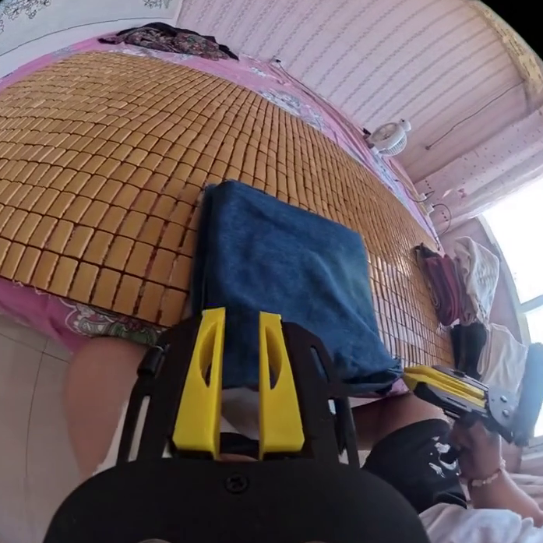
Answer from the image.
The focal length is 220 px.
The spot at pixel (95,293) lies at roughly 16 centimetres from the camera.
Out of the spot at pixel (322,176) and the spot at pixel (126,355), the one further from the camera is the spot at pixel (322,176).
The camera is separated from the spot at pixel (55,352) by 38 centimetres.
The camera is separated from the spot at pixel (173,273) by 21 centimetres.
As the crow flies, the spot at pixel (126,355) to the spot at pixel (55,352) is 51 centimetres.
Out of the spot at pixel (312,130) and the spot at pixel (297,420), closest to the camera is the spot at pixel (297,420).
distance from the spot at pixel (322,176) to the spot at pixel (95,293) is roughly 54 centimetres
